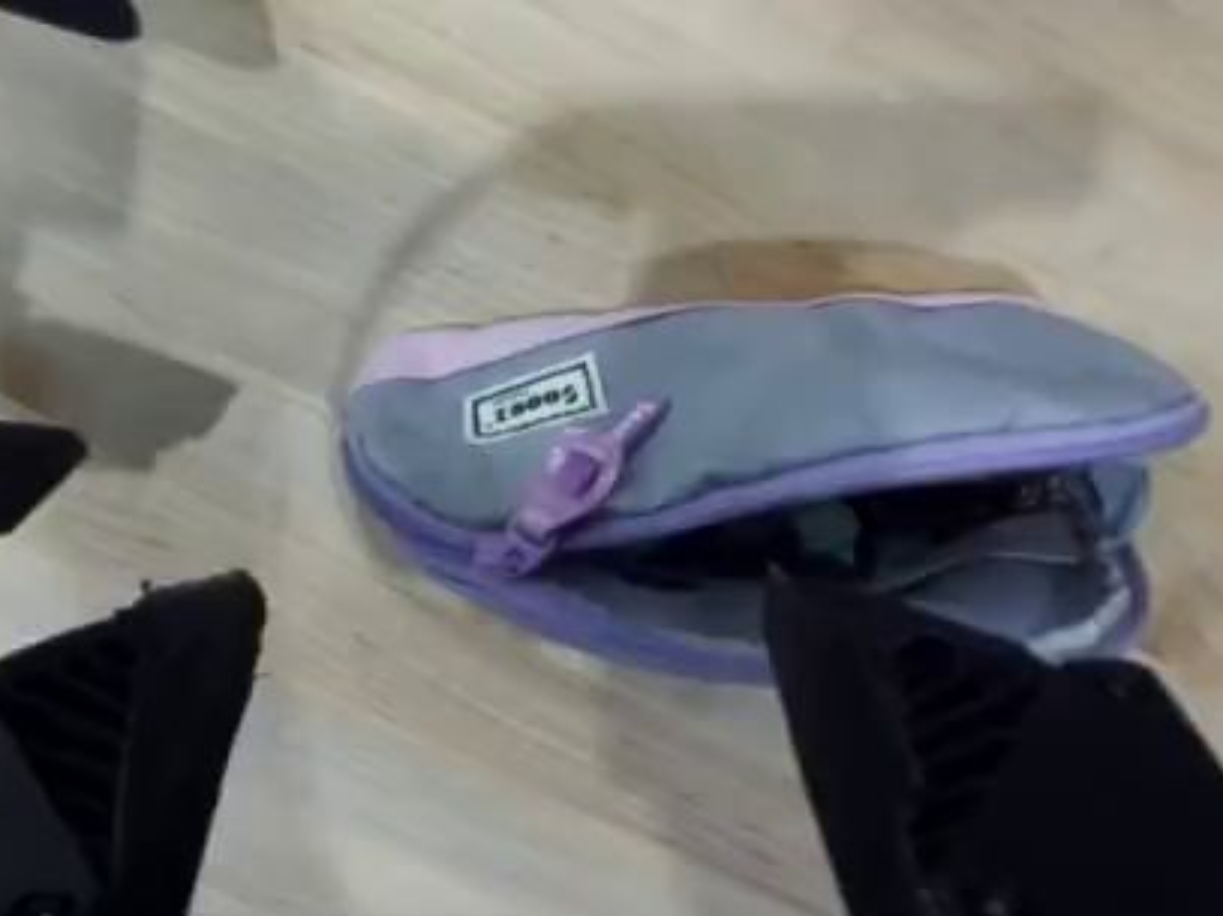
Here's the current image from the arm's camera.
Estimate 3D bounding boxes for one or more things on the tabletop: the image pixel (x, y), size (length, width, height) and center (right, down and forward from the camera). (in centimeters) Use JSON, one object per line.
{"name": "gray purple pencil case", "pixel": [626, 485], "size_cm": [21.1, 8.9, 9.7], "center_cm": [3.5, 0.4, 31.0]}

